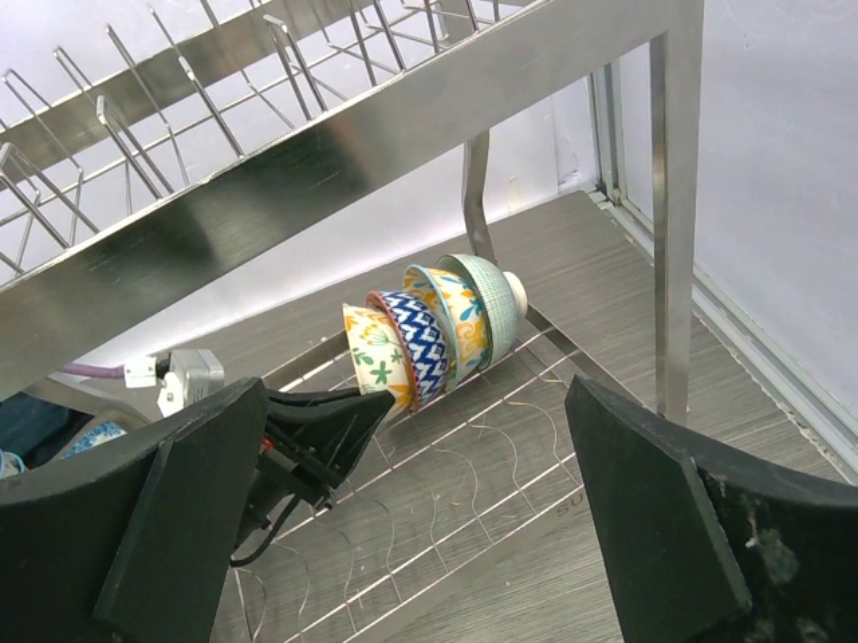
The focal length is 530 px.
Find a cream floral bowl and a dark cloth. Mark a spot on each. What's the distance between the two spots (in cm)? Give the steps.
Cream floral bowl: at (377, 351), depth: about 42.1 cm
Dark cloth: at (36, 427), depth: about 66.7 cm
Gap across the image: about 47.0 cm
Depth gap = 66.7 - 42.1 = 24.6 cm
Distance = sqrt(gap across the image^2 + depth gap^2) = sqrt(47.0^2 + 24.6^2) = 53.0 cm
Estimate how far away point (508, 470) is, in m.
0.46
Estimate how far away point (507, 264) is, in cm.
65.8
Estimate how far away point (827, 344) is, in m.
0.45
